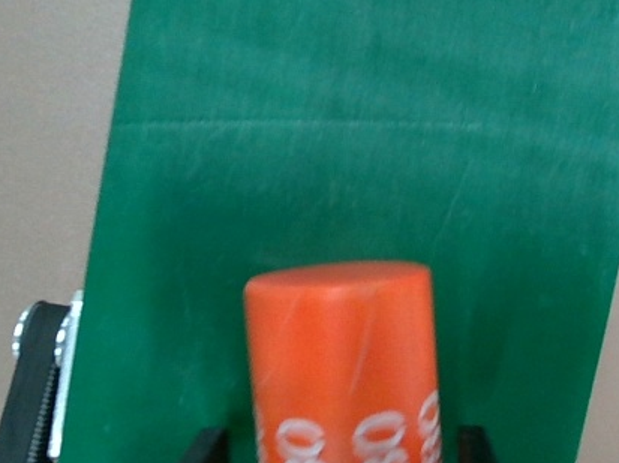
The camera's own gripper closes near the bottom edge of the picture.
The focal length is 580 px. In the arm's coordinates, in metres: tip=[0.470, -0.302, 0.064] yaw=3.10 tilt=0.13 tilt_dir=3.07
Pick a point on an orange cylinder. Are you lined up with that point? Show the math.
Orange cylinder: at (342, 423)
Spot straight below the gripper: (344, 453)
Offset right in the picture ≈ -0.002 m
Offset up in the picture ≈ 0.028 m
Picture right, in the arm's axes = (cos(yaw), sin(yaw)) = (cos(3.10), sin(3.10)) = (-0.999, 0.042)
Picture up, in the arm's axes = (-sin(yaw), cos(yaw)) = (-0.042, -0.999)
Move = offset right * picture right + offset up * picture up = -0.002 * (-0.999, 0.042) + 0.028 * (-0.042, -0.999) = (0.001, -0.028) m
Target = tip + move = (0.470, -0.302) + (0.001, -0.028) = (0.471, -0.330) m
Distance to move = sqrt(0.001^2 + (-0.028)^2) = 0.028 m
Lined up (within 0.02 m)? 0.028 >= 0.02, so no
